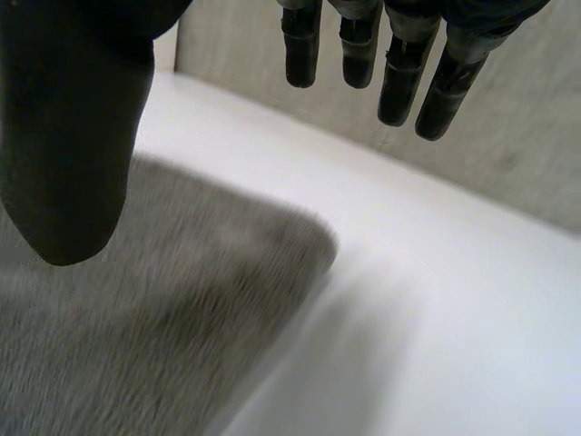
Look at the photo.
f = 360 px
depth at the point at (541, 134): 53.3 centimetres
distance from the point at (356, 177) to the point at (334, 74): 26.9 centimetres
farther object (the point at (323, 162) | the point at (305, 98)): The point at (305, 98)
